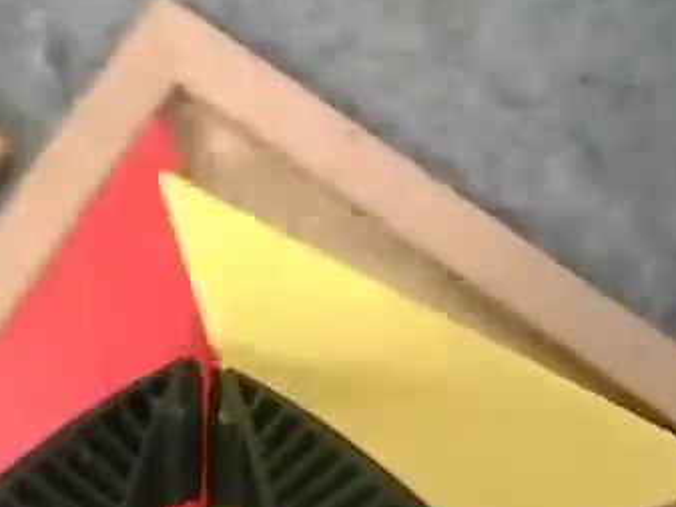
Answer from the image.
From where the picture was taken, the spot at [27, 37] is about 135 millimetres away.
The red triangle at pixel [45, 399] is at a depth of 129 millimetres.
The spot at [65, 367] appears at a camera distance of 129 millimetres.
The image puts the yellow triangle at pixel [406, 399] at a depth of 134 millimetres.
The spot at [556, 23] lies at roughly 146 millimetres from the camera.
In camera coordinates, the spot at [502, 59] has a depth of 145 millimetres.
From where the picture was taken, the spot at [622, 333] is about 138 millimetres away.
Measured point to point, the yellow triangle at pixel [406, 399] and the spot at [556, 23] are 64 millimetres apart.
